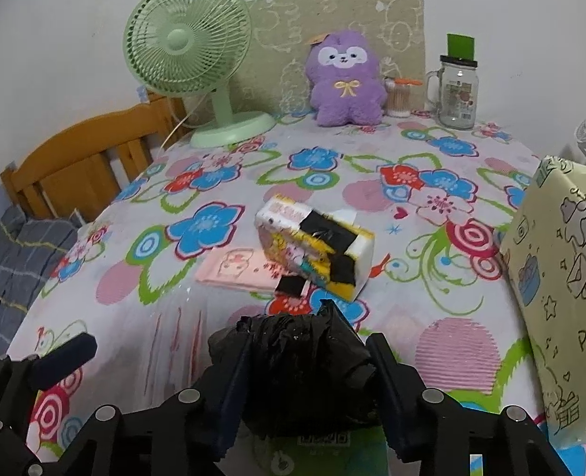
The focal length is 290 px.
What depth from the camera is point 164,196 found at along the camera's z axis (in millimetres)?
364

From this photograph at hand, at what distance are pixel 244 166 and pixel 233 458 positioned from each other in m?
0.356

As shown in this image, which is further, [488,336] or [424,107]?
[424,107]

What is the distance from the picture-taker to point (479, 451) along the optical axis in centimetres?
5.3

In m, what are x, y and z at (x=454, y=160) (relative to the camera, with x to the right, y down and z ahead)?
(0.218, -0.112, 0.343)

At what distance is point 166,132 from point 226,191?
1.379ft

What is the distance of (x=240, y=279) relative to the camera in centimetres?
20.9

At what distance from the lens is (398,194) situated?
286 millimetres

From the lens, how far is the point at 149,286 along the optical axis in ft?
0.759

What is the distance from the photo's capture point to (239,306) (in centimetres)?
19.9

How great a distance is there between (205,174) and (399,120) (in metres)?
0.362

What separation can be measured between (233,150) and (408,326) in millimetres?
395

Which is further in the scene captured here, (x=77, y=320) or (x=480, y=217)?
(x=480, y=217)

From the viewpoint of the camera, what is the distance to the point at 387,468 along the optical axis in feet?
0.281

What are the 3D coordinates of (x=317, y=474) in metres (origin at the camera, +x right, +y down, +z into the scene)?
(0.009, 0.095, 0.088)

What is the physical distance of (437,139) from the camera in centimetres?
41.0

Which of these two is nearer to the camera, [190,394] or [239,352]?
[190,394]

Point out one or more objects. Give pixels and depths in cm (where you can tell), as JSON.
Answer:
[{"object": "glass jar", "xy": [456, 95]}, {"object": "green desk fan", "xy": [191, 54], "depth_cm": 35.6}, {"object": "green packet", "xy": [327, 460], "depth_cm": 9.3}, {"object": "flat pink packet", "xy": [236, 269], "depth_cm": 21.7}, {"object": "crumpled black plastic bag", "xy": [302, 369], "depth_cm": 9.9}, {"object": "colourful tissue pack", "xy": [313, 247], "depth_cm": 17.0}]
